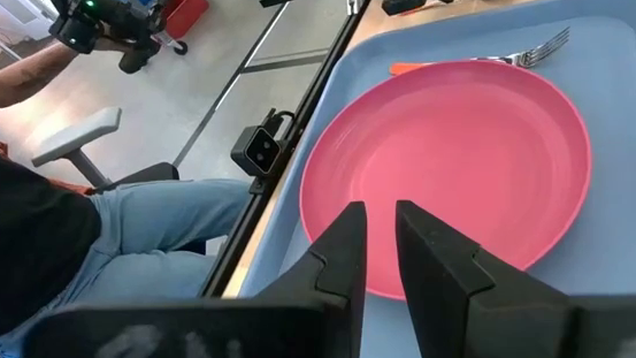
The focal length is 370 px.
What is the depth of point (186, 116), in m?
2.56
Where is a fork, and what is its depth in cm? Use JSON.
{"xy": [523, 59], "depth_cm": 38.3}
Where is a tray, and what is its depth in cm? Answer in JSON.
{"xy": [635, 248], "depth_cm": 24.5}
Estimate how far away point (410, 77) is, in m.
0.41
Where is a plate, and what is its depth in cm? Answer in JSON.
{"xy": [459, 139], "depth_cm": 36.0}
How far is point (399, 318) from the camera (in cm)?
28.2
